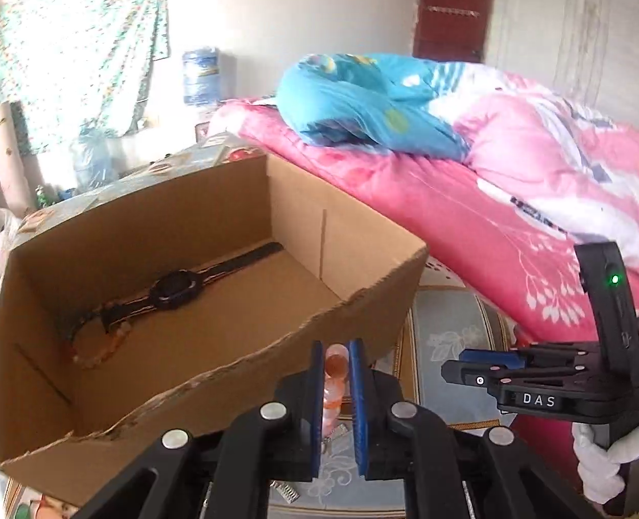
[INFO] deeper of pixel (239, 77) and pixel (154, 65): pixel (239, 77)
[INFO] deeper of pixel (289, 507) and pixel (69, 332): pixel (69, 332)
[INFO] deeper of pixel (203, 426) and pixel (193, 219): pixel (193, 219)
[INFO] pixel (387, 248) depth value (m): 0.23
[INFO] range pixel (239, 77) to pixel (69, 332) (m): 2.17
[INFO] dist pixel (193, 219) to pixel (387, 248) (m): 0.20
